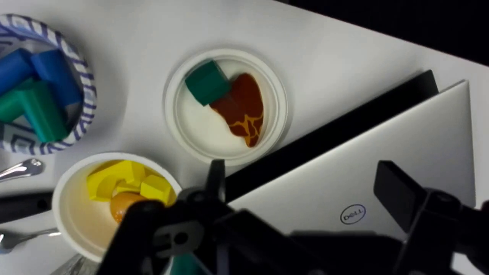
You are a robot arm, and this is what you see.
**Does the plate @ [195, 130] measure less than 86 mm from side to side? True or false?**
False

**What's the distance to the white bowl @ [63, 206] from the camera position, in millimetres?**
Around 324 mm.

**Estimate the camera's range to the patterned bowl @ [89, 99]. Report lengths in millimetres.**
It's roughly 307 mm from the lens.

